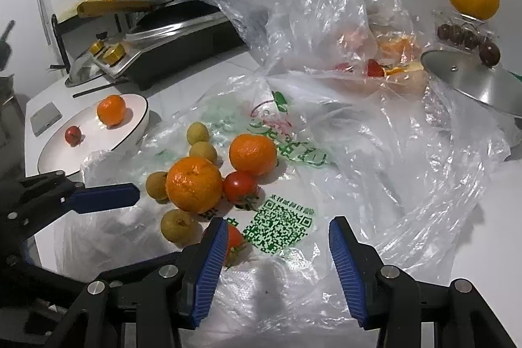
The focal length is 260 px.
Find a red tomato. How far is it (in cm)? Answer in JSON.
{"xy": [241, 185], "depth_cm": 19.2}
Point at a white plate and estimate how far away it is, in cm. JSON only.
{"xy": [58, 155], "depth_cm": 26.2}
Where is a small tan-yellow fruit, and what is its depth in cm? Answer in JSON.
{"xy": [204, 150], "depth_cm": 22.9}
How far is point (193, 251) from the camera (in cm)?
8.7
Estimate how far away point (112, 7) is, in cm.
34.3
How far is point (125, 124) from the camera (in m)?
0.307
